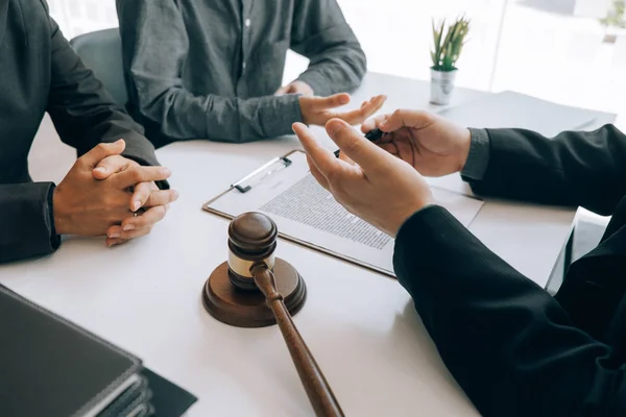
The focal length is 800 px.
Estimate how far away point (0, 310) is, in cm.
68.2
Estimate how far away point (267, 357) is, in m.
0.750
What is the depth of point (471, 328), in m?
0.732
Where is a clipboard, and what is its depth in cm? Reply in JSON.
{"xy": [313, 235], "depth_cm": 90.2}
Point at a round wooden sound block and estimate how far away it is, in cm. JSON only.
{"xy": [251, 300], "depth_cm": 78.7}
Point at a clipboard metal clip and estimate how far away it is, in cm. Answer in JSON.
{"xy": [261, 174], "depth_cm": 103.3}
